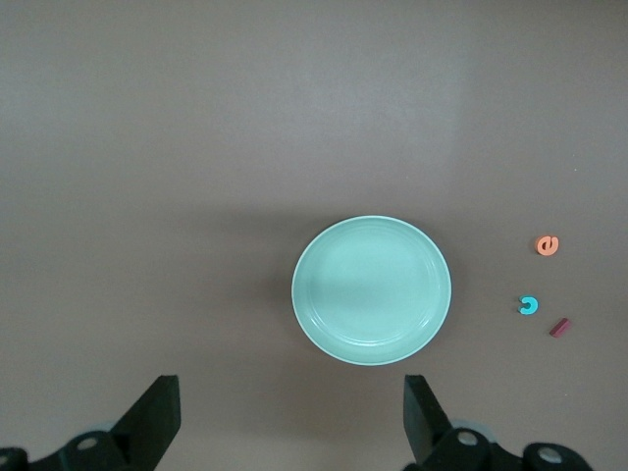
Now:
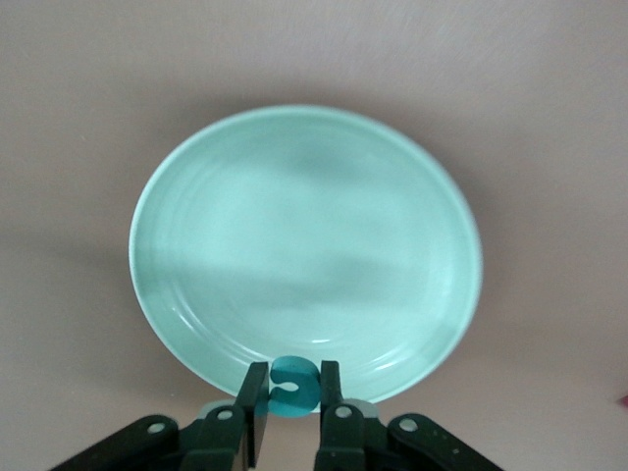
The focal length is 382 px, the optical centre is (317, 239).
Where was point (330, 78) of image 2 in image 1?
[369, 201]
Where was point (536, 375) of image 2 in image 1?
[500, 328]
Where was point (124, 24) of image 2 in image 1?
[285, 194]
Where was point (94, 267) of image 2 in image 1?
[266, 304]
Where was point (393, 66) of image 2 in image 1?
[394, 193]
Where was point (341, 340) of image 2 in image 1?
[394, 322]
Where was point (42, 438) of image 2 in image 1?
[228, 421]
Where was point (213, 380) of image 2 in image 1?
[333, 352]
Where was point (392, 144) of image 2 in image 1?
[400, 224]
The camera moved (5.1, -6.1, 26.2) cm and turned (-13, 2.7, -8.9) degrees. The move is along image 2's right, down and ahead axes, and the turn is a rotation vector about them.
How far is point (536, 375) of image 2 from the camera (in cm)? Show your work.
Match in image 1: (500, 328)
Lens distortion: small
Corrected for the turn = (500, 328) rotated by (13, -2.7, 8.9) degrees = (464, 263)
Parallax in y = 263 - 375 = -112 px
Pixels from centre = 263 - 239 = 24 px
Depth = (focal length · move down - pixels from centre · move ahead) / parallax = (382 · (-6.1) - 24 · 26.2) / (-112) = (-2330.2 - 628.8) / (-112) = -2959 / (-112) = 26.4 cm
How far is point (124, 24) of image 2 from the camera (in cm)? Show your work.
Match in image 1: (285, 194)
Lens distortion: small
Corrected for the turn = (285, 194) rotated by (13, -2.7, 8.9) degrees = (279, 96)
Parallax in x = 279 - 124 = 155 px
Pixels from centre = 279 - 317 = -38 px
Depth = (focal length · move right - pixels from centre · move ahead) / parallax = (382 · 5.1 - (-38) · 26.2) / 155 = (1948.2 - (-995.6)) / 155 = 2943.8 / 155 = 19.0 cm
